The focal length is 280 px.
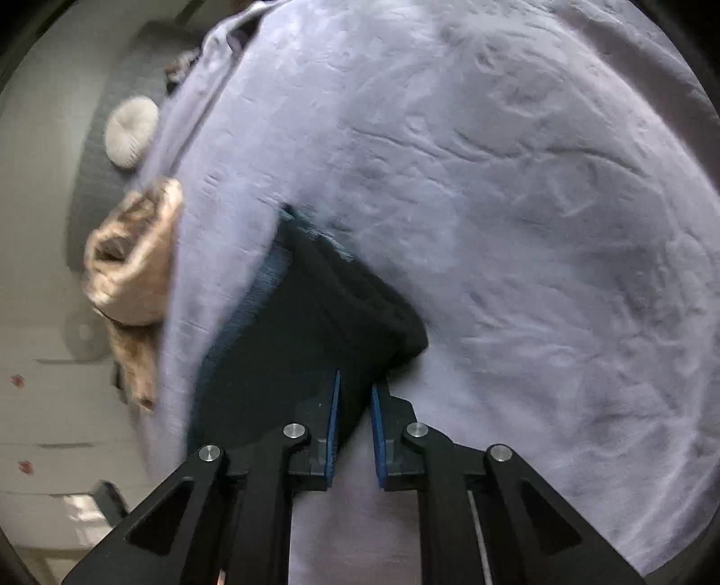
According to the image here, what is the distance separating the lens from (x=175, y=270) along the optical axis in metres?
0.388

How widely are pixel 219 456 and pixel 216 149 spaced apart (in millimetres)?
385

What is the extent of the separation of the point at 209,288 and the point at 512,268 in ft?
0.911

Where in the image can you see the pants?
(288, 360)

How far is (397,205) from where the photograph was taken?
0.134m

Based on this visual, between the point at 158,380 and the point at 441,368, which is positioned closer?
the point at 441,368

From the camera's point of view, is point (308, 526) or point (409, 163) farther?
point (308, 526)

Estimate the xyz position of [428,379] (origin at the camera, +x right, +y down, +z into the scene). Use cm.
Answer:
(3.4, 3.3, 12.0)

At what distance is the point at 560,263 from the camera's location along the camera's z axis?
8.1cm

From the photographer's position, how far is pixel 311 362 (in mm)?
161

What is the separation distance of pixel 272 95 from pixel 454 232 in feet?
0.861

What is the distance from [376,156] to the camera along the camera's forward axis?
0.467 feet

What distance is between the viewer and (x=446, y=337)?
0.116m

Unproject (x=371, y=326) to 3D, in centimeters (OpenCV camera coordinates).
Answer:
(0.9, 0.9, 13.1)

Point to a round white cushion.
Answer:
[130, 130]

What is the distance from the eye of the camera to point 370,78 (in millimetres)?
146

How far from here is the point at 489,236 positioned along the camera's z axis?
0.102 m

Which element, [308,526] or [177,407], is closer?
[308,526]

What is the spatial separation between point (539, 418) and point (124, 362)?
1019 millimetres
